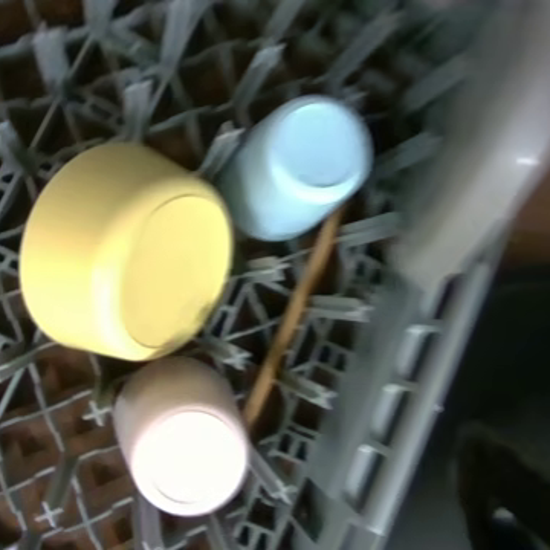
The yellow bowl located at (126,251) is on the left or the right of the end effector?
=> Left
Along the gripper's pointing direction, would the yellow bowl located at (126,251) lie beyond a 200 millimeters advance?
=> Nope
